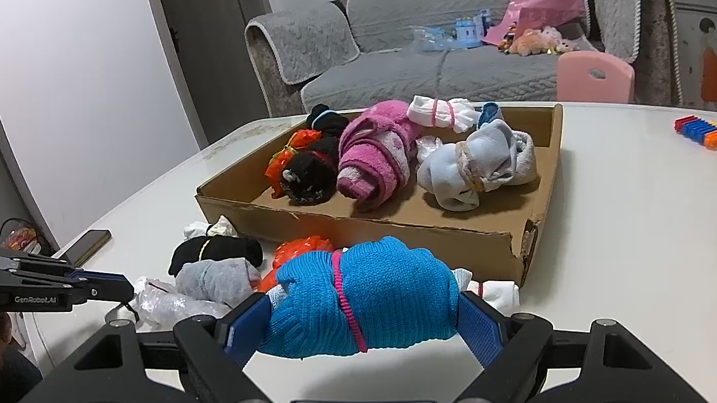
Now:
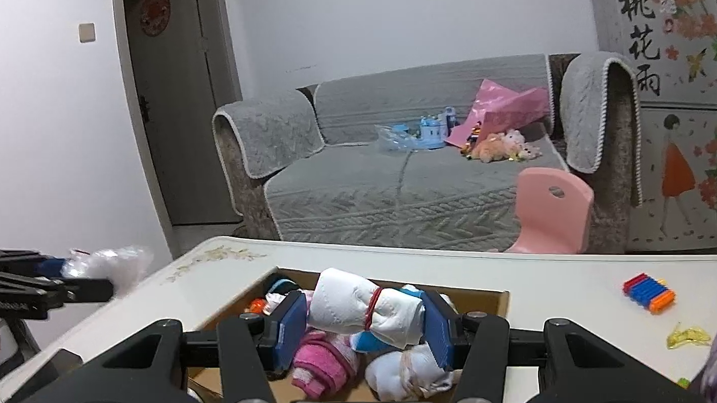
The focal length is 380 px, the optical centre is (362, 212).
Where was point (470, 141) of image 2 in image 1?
[507, 38]
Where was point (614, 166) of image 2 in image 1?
[652, 59]
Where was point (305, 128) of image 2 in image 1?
[339, 37]
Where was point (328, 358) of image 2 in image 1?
[376, 156]
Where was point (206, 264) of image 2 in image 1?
[243, 140]
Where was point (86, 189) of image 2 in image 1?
[119, 112]
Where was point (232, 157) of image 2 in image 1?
[266, 66]
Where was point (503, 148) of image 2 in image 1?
[541, 42]
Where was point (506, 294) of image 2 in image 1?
[559, 107]
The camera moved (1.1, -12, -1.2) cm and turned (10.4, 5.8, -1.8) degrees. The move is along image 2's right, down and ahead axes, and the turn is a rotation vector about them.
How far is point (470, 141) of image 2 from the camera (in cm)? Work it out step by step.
Same point in image 1: (507, 38)
Lens distortion: too large to triangulate
Depth ≈ 135.7 cm
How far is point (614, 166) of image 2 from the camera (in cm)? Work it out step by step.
Same point in image 1: (652, 59)
Lens distortion: too large to triangulate
Depth ≈ 91.9 cm
